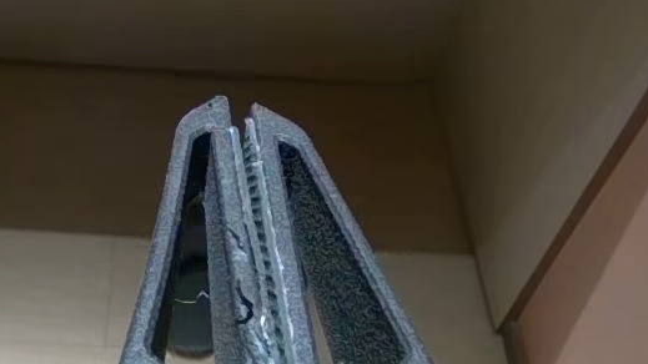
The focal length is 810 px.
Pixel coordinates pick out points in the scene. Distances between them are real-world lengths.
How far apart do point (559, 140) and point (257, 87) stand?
571 millimetres

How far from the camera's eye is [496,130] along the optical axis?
122.1 cm

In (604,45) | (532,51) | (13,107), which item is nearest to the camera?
(604,45)

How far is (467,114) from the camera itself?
1334 mm

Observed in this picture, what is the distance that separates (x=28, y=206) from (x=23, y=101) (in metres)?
0.234

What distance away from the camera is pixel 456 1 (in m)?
1.386

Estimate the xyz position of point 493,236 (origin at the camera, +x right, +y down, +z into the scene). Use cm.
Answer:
(23.4, 7.6, 121.6)

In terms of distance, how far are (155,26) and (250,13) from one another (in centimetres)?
16.5

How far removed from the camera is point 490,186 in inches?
48.54

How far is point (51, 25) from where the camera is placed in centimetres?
133.8

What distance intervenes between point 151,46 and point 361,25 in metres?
0.364

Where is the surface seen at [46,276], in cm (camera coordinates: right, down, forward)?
(-39.8, 13.6, 111.7)

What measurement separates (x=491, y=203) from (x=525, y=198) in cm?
11.3

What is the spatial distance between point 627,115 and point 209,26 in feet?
2.383

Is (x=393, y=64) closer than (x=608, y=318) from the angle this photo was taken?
No

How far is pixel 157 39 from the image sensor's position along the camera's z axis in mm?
1384

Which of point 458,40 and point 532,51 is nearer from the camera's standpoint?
point 532,51

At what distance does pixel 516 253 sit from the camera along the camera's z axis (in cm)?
113.9

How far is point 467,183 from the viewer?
1321 millimetres

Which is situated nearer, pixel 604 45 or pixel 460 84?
pixel 604 45

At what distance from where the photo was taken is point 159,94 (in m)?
1.400

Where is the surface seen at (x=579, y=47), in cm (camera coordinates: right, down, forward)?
(28.8, -15.6, 99.4)

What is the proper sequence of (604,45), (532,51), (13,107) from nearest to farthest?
(604,45) < (532,51) < (13,107)
